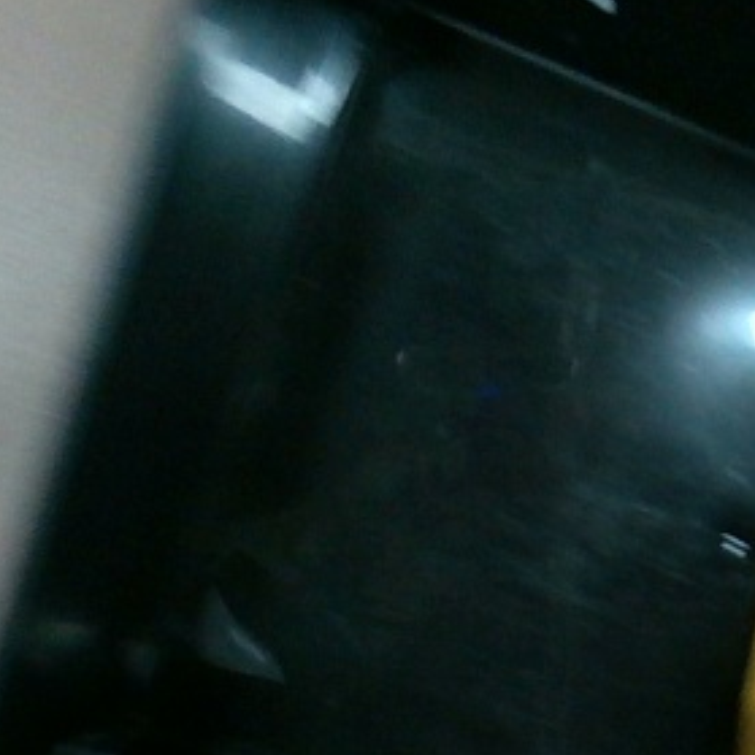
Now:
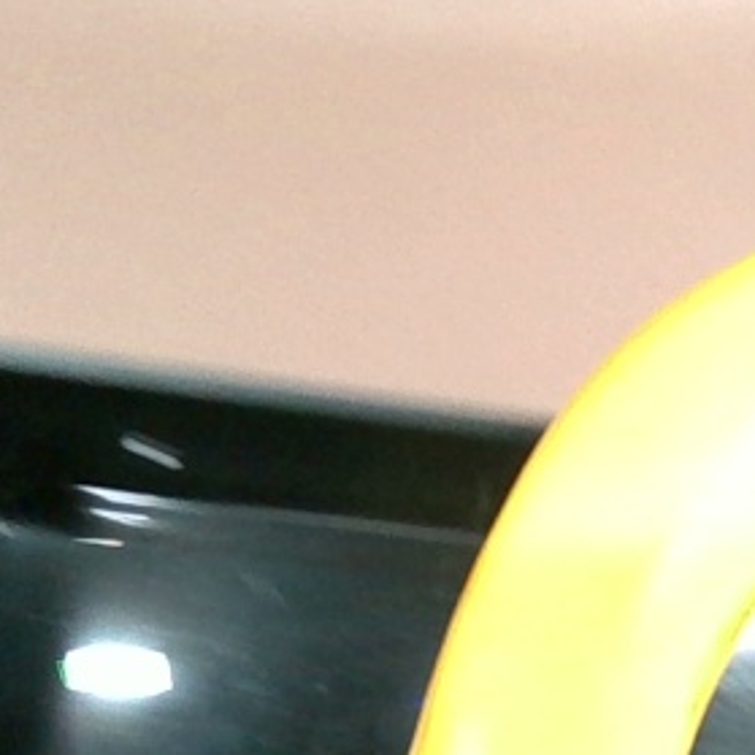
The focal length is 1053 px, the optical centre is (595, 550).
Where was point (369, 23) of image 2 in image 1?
out of view
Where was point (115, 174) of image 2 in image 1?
out of view
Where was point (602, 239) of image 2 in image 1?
out of view
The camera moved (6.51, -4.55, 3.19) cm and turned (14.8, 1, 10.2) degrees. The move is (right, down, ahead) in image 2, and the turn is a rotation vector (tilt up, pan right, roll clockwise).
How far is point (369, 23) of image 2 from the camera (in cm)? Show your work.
Same point in image 1: out of view, so can't triangulate
Depth by eye ≈ 30.3 cm
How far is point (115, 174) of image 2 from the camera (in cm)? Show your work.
Same point in image 1: out of view, so can't triangulate
Depth by eye ≈ 28.9 cm
